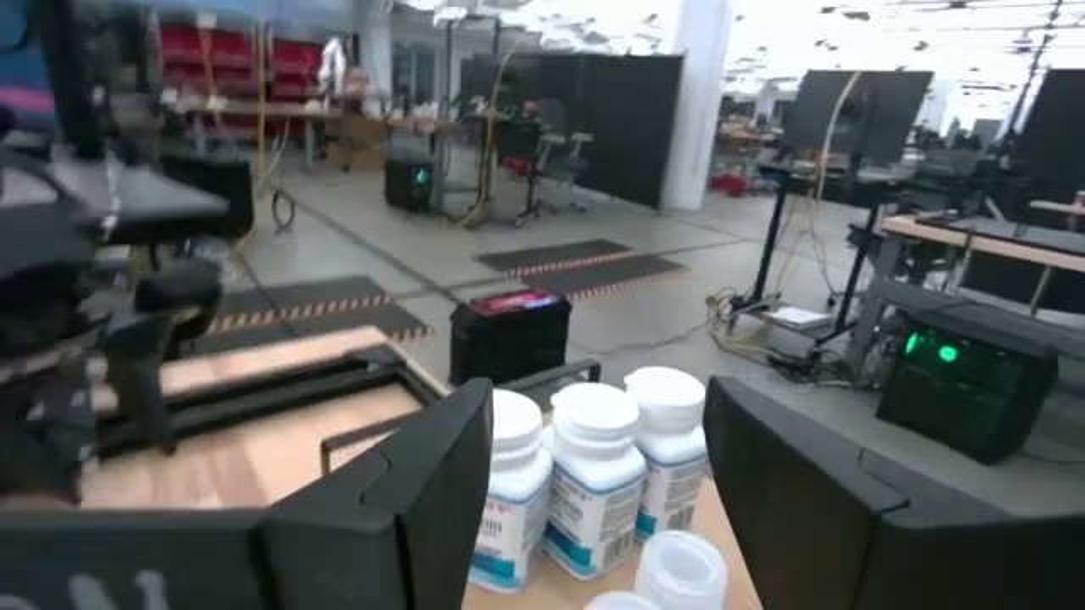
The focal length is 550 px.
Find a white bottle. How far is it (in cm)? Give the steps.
Pixel: (597, 456)
Opposite edges: (590, 577), (600, 386)
Apparent size = √((600 - 590)² + (577 - 386)²) = 191 px
Physical size ≈ 9.1 cm
Depth = focal length · physical size / apparent size = 550 · 9.1 / 191 = 26.2 cm
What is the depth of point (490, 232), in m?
4.610
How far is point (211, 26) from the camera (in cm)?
423.3
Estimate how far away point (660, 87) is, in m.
5.120
